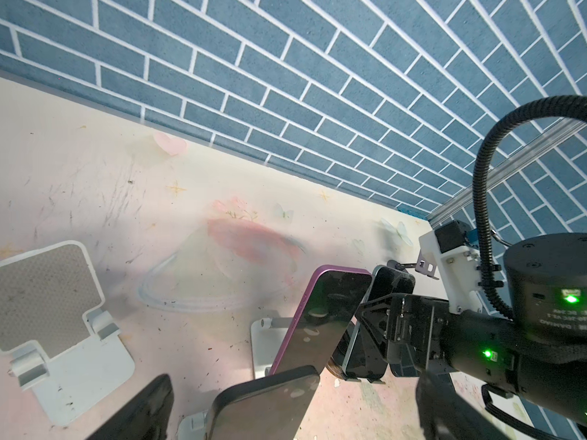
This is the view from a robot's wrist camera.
please estimate depth for the dark grey phone at (266, 404)
Use a full sentence.
Answer:
From the viewpoint of this photo, the dark grey phone at (266, 404) is 14.2 cm away.
Please estimate how far the dark grey phone at (266, 404) lies from the empty white stand at (26, 297). Use a full sentence.
Answer:
The distance separating the dark grey phone at (266, 404) and the empty white stand at (26, 297) is roughly 17.5 cm.
Estimate the camera's range to the empty white stand at (26, 297). Use a full sentence.
Answer:
Along the camera's viewing axis, the empty white stand at (26, 297) is 16.5 cm out.
Let me check the distance from the surface at (259, 268) to the surface at (254, 341). Reply in plain English.
Answer:
Straight-line distance, the surface at (259, 268) to the surface at (254, 341): 10.3 cm.
What distance is the surface at (57, 117) from the camera at? Tell me briefly.
Answer:
The scene depth at the surface at (57, 117) is 35.4 cm.
Find the distance between the surface at (259, 268) and the camera. Tell me briefly.
Answer:
The scene depth at the surface at (259, 268) is 38.4 cm.
How far off is the surface at (265, 160) from whoever took this picture? Use a full sentence.
Answer:
The z-distance from the camera to the surface at (265, 160) is 56.5 cm.
